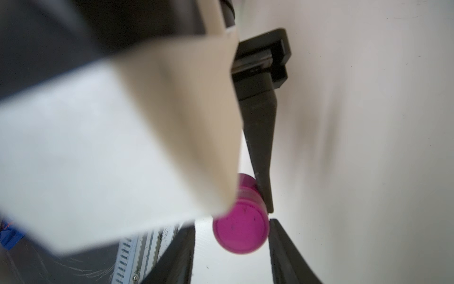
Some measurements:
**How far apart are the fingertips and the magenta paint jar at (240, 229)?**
Approximately 0.7 centimetres.

